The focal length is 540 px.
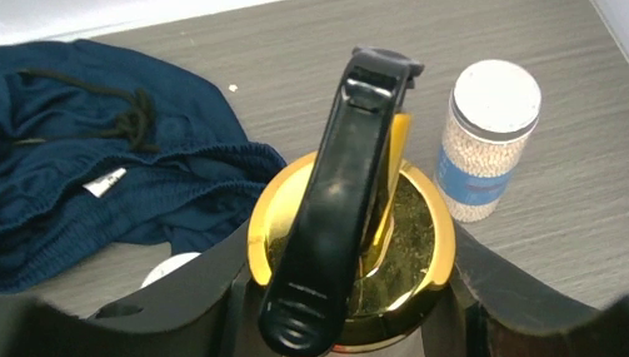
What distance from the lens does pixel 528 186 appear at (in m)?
0.465

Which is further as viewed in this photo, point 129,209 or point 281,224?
point 129,209

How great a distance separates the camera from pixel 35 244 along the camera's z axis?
0.460m

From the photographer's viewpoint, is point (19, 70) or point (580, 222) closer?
point (580, 222)

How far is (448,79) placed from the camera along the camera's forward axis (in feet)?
1.719

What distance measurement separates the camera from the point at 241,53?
564mm

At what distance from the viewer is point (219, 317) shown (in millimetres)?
79

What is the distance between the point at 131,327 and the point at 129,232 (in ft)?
1.392

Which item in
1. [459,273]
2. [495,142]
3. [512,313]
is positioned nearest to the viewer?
[512,313]

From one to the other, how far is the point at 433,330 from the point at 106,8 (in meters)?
0.585

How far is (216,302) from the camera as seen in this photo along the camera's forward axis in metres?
0.082

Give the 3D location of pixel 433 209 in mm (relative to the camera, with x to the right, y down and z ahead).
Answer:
(24, 6, 106)

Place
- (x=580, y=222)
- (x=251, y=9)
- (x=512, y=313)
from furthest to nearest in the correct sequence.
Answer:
(x=251, y=9)
(x=580, y=222)
(x=512, y=313)

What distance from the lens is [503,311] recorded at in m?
0.072

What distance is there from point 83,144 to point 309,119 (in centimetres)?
19.9

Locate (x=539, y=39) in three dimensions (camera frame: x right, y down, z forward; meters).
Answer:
(0.234, -0.144, 0.536)

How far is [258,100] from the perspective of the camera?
0.534 metres

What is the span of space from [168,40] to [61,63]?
4.14 inches

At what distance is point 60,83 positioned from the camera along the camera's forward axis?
0.516m

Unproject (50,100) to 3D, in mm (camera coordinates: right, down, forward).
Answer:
(-237, -71, 506)

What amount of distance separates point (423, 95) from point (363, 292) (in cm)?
44.1

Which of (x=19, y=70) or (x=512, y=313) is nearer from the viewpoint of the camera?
(x=512, y=313)

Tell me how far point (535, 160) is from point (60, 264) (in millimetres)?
409
